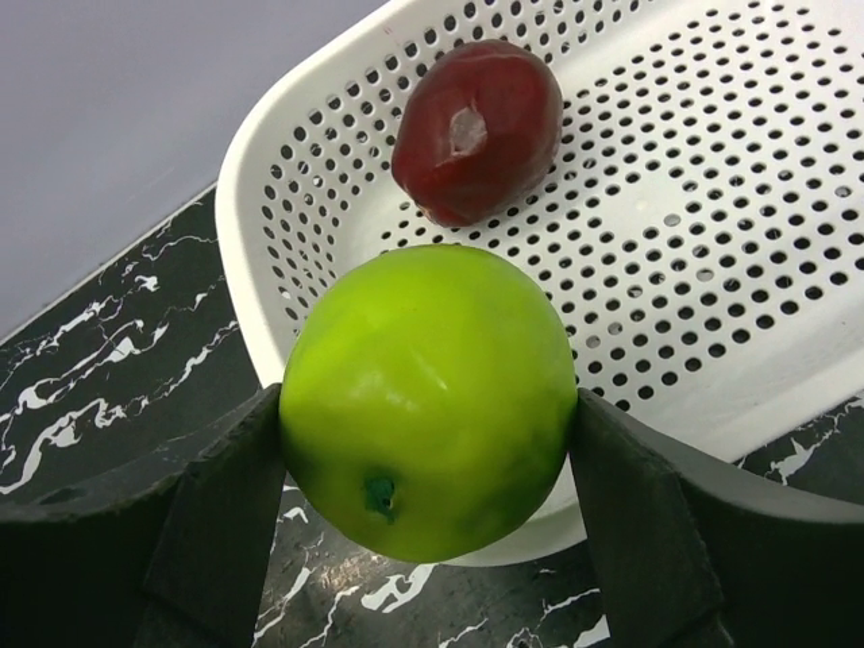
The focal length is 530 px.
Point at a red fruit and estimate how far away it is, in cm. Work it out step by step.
Pixel: (478, 138)
Opposite edges: (413, 197), (546, 64)
Size in pixels = √((546 − 413)² + (197 − 64)²) = 188 px
Actual size ≈ 8.4 cm
Depth = focal length × actual size / size in pixels = 530 × 8.4 / 188 = 23.7 cm
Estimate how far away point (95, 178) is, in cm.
38.5
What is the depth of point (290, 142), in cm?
26.0
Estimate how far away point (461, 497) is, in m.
0.111
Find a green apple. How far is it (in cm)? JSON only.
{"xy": [427, 401], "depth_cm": 10.6}
